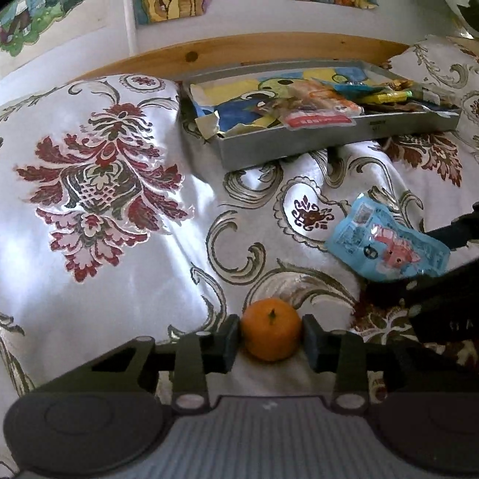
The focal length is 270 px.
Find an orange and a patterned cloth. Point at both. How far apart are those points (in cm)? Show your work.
Orange: pixel (271, 323), depth ≈ 13.8 cm
Patterned cloth: pixel (116, 228), depth ≈ 16.9 cm
Offset in the image plane ≈ 12.1 cm
Depth offset = 16.9 - 13.8 = 3.1 cm
Straight-line distance = √(offset in the image plane² + depth offset²) = √(12.1² + 3.1²) = 12.5 cm
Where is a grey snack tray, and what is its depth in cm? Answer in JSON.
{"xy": [245, 150], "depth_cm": 22.6}
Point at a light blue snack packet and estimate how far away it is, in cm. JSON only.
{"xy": [380, 248], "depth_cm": 17.9}
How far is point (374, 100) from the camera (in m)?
0.260
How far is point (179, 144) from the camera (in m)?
0.243
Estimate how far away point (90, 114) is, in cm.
20.3
